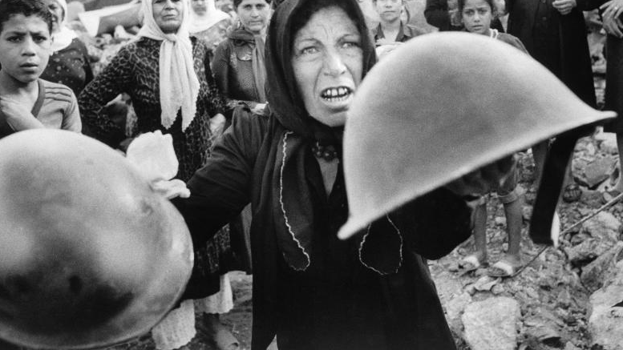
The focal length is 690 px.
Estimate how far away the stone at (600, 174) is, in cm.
498.8
